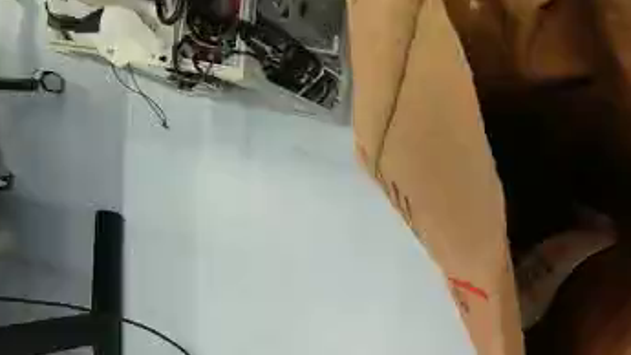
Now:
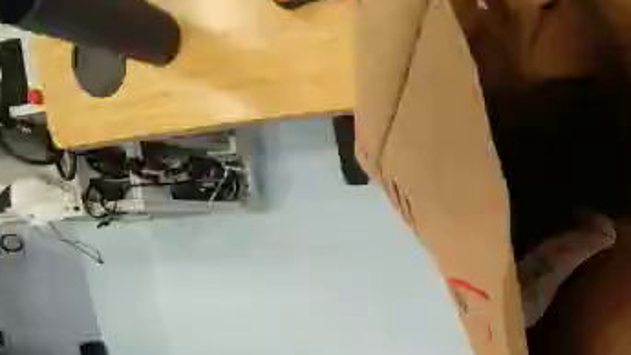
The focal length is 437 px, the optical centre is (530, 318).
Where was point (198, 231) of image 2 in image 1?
[264, 127]
